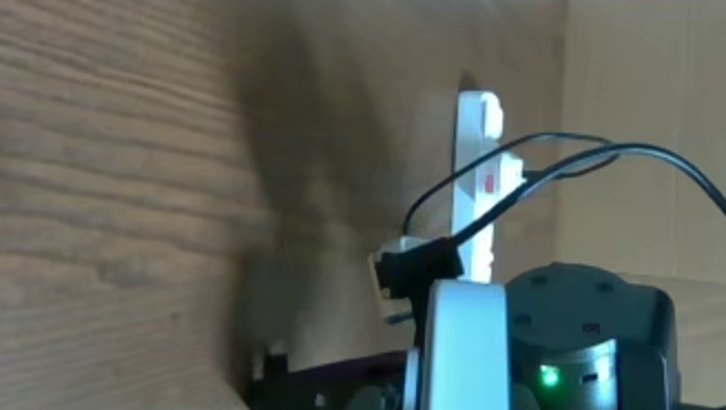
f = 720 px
Give me the range from the camera to the spot at pixel (499, 169).
Options: 337 millimetres | 1235 millimetres | 176 millimetres | 645 millimetres
Answer:
645 millimetres
How much extra depth does the spot at pixel (600, 224) have over the spot at pixel (434, 138)?
Options: 113 millimetres | 400 millimetres | 213 millimetres
Answer:
400 millimetres
How far is the spot at pixel (452, 47) from me, looking through this camera?
Options: 6042 millimetres | 1385 millimetres | 663 millimetres | 2893 millimetres
Answer:
663 millimetres
Which sits closer to the camera, the spot at pixel (434, 78) or the spot at pixel (138, 127), in this frame?
Options: the spot at pixel (138, 127) | the spot at pixel (434, 78)
Answer:
the spot at pixel (138, 127)
How far are the spot at pixel (499, 169) and the spot at pixel (452, 47) from each other?
Options: 123 millimetres | 76 millimetres | 47 millimetres
Answer:
123 millimetres
distance from the spot at pixel (434, 78) to the spot at pixel (138, 127)?
Options: 351 millimetres | 229 millimetres
Answer:
351 millimetres
